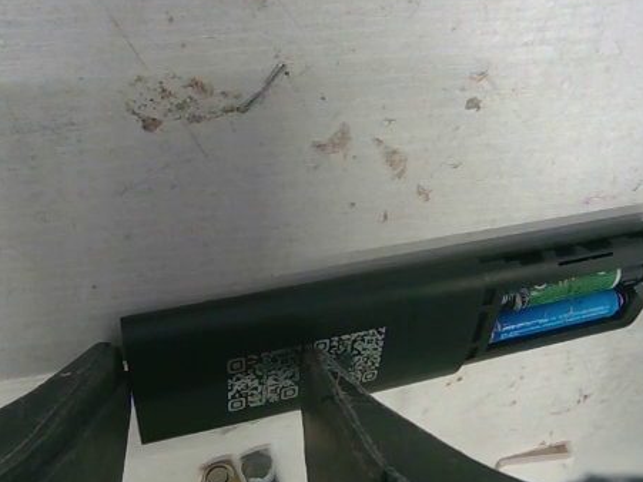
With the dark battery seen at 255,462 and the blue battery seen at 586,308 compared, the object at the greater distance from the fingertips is the blue battery.
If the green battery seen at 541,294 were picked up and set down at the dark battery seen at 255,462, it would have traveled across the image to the left.
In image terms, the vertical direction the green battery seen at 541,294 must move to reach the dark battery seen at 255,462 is down.
